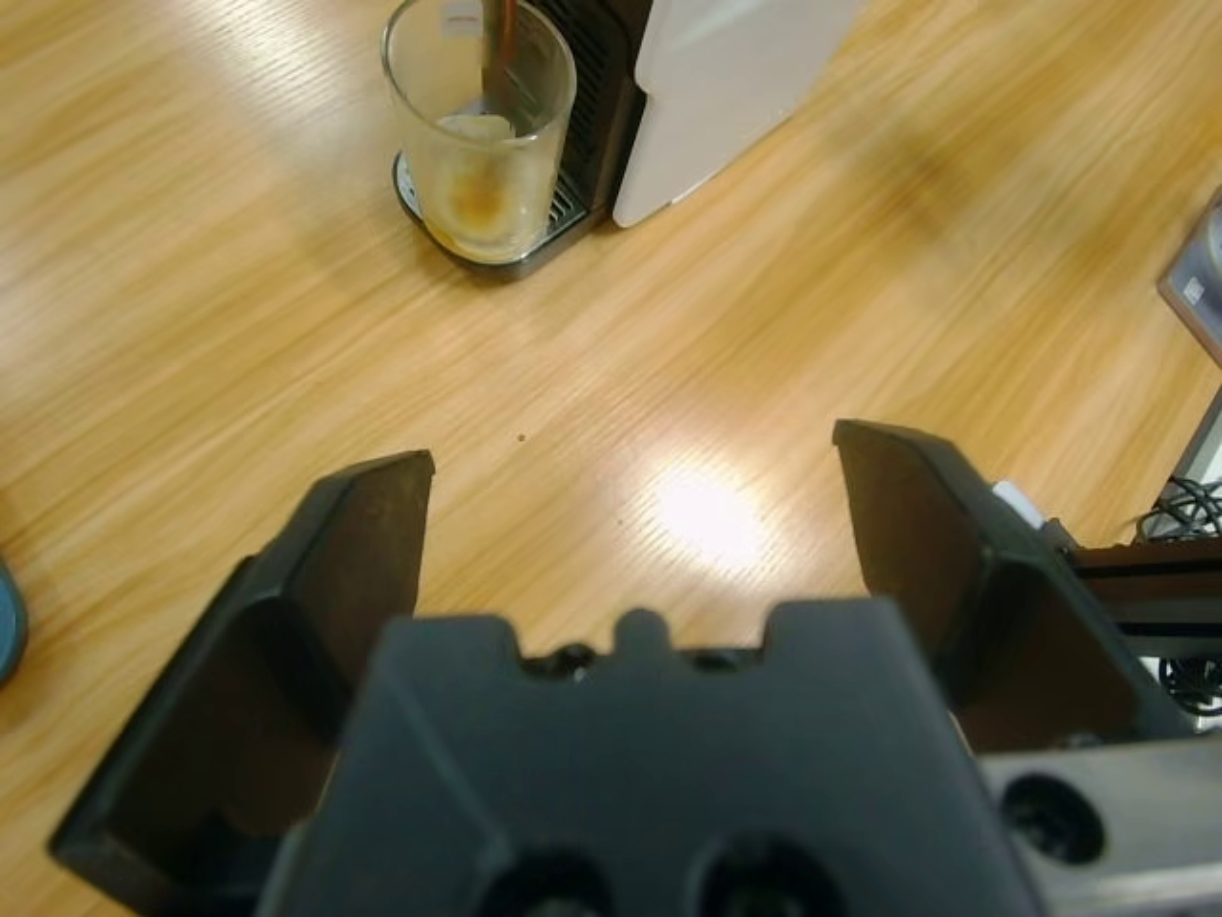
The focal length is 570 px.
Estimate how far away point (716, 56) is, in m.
0.242
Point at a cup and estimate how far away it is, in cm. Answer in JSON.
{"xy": [482, 90], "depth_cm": 27.7}
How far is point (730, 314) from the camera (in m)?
0.345
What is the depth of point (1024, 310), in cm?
40.4
